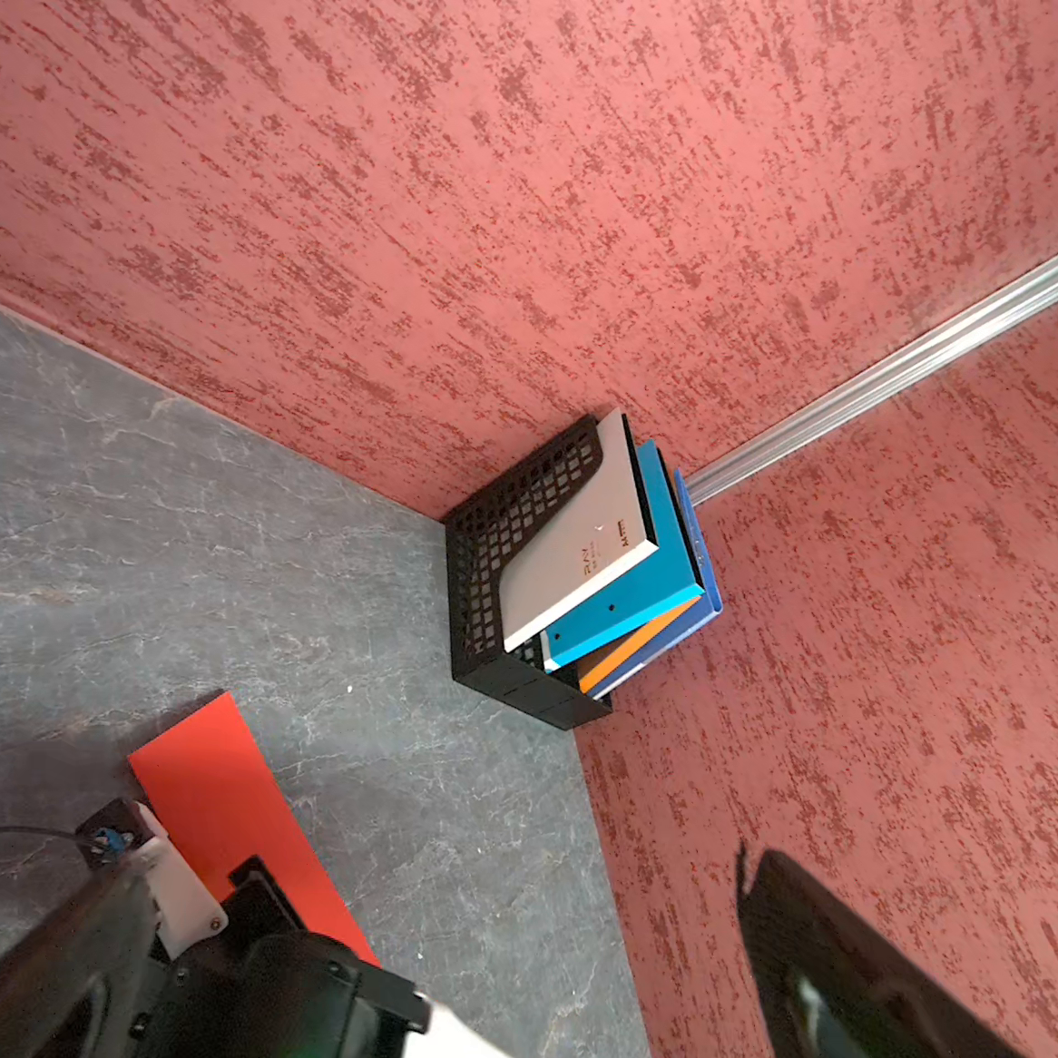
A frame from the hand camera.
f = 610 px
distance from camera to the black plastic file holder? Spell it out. eight hundred eighty-four millimetres
